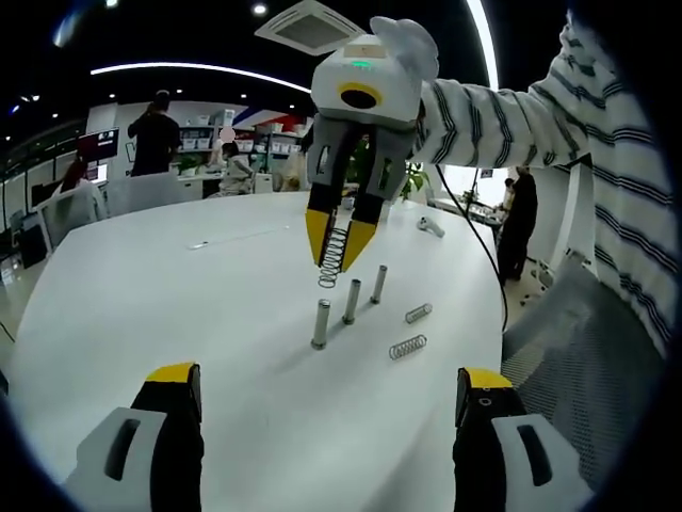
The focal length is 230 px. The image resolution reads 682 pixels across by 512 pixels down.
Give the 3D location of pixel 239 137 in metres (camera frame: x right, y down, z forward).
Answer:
(-2.444, -3.265, 4.678)

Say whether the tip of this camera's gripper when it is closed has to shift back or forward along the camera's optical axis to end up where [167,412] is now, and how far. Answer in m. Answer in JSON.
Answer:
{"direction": "back", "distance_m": 0.067}

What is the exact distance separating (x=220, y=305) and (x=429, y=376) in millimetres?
274

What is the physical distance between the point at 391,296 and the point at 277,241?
29.6cm

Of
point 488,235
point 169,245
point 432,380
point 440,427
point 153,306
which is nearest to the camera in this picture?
point 440,427

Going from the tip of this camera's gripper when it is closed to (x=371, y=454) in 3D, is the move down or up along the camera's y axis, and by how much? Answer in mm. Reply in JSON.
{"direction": "down", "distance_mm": 89}

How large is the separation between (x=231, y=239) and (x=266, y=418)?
435 millimetres

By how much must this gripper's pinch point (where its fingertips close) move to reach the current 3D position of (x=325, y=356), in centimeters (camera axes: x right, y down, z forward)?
(-1.4, 3.8, 11.0)

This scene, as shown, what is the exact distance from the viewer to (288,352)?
0.22 meters

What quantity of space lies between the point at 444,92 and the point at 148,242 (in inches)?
25.23

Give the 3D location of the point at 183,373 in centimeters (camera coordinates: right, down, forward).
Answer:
(-6.8, 4.8, 7.5)

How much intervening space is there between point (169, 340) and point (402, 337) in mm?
282

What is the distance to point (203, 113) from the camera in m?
3.77

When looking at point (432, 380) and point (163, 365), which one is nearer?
point (163, 365)

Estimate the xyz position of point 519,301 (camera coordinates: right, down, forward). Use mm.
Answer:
(2333, 452, 2123)

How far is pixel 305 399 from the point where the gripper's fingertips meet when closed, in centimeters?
8.8

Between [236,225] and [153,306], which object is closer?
[153,306]

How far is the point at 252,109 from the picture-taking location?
4668 mm

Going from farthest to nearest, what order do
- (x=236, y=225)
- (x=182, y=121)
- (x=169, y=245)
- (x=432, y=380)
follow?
(x=182, y=121) > (x=236, y=225) > (x=169, y=245) > (x=432, y=380)

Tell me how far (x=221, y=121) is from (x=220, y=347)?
6.05m

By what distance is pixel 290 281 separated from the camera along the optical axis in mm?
359

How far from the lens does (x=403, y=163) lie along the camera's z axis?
0.16 meters

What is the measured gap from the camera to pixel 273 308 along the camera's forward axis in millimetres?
287

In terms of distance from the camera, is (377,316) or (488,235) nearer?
(377,316)

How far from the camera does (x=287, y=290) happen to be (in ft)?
1.09

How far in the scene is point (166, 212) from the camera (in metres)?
0.67

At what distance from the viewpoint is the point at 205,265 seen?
14.27 inches
